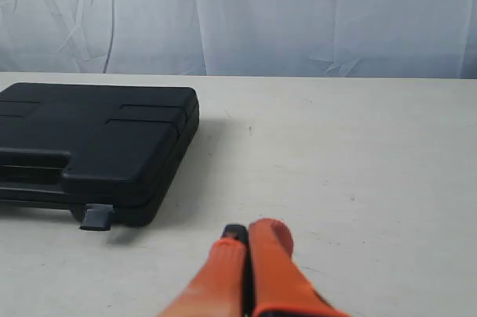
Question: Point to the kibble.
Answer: I can't find the kibble in this picture.

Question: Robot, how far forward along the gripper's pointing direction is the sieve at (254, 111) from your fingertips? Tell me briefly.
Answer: I don't see any sieve in this image.

